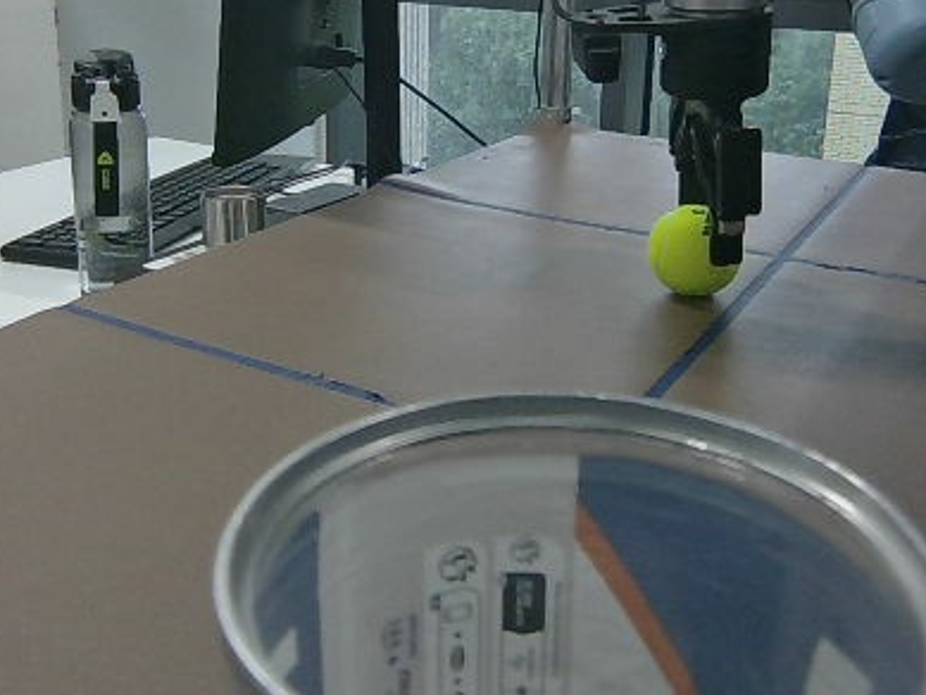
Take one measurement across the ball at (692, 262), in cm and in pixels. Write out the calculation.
Real size ≈ 6.5 cm
Endpoints: (667, 213), (708, 293)
Apparent size = √((708 − 667)² + (293 − 213)²) = 90 px
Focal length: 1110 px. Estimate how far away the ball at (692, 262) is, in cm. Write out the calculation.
Depth = focal length × real size / apparent size = 1110 × 6.5 / 90 = 80.2 cm
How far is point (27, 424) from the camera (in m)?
0.59
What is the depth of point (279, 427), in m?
0.60
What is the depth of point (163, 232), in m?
1.21
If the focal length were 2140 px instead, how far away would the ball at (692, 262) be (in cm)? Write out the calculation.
Depth = focal length × real size / apparent size = 2140 × 6.5 / 90 = 154.6 cm
